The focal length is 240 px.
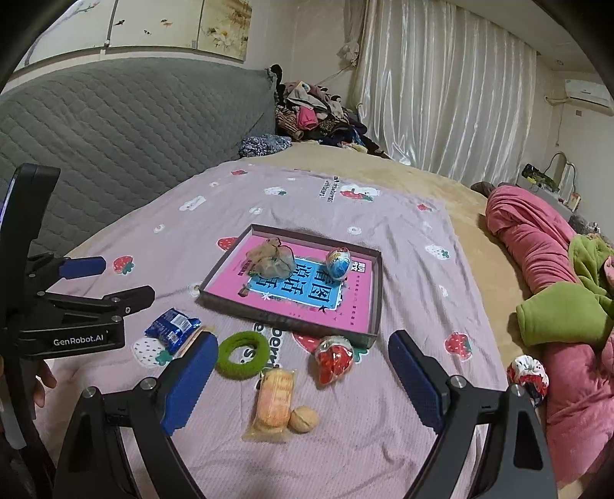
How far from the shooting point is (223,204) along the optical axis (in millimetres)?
660

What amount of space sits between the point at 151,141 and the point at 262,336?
829mm

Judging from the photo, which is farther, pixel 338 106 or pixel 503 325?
pixel 338 106

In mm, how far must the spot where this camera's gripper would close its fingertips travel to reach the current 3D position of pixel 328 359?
176

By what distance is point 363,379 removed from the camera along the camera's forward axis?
0.992ft

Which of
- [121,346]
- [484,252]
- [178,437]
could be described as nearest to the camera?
[121,346]

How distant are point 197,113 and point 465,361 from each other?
50.08 inches

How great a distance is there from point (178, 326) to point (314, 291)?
0.248 m

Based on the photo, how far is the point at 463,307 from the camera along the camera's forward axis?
0.423m

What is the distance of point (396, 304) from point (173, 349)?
0.393m

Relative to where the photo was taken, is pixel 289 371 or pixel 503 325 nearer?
pixel 289 371

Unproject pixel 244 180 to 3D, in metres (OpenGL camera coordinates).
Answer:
(-0.223, 0.321, -0.806)

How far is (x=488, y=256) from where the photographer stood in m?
0.603

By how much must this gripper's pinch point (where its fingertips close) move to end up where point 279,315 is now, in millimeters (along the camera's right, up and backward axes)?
(-40, -36, -226)

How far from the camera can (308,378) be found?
0.298 metres

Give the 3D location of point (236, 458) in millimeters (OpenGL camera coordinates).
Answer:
(-78, -217, -196)

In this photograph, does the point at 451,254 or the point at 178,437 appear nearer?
the point at 178,437

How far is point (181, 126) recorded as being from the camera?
2.513ft

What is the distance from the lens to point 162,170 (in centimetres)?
74.4

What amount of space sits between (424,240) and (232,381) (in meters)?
0.586

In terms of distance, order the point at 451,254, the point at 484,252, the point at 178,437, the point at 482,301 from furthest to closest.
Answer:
the point at 484,252 > the point at 451,254 > the point at 482,301 > the point at 178,437

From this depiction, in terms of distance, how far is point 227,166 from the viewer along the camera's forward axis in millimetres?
932

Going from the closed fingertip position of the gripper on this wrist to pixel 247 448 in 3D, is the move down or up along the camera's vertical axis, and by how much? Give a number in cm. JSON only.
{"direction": "down", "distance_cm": 17.3}

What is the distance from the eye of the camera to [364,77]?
1820mm

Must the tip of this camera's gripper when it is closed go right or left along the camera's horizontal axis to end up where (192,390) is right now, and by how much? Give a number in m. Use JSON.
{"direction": "left", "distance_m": 0.048}

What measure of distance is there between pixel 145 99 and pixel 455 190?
161.4cm

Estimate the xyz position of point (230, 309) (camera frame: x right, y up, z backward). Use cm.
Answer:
(-12.5, -6.9, -38.0)
